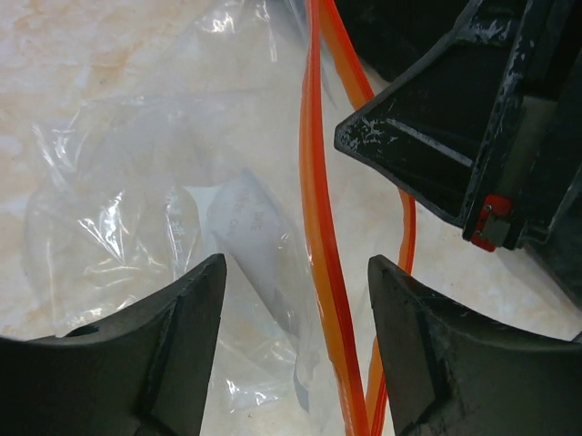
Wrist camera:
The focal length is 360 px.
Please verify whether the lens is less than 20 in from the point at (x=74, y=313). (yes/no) Yes
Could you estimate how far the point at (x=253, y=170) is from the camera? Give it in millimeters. 328 mm
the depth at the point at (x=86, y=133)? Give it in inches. 12.2 in
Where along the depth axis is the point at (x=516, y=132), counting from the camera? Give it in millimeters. 97 mm
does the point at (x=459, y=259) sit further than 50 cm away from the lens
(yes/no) No
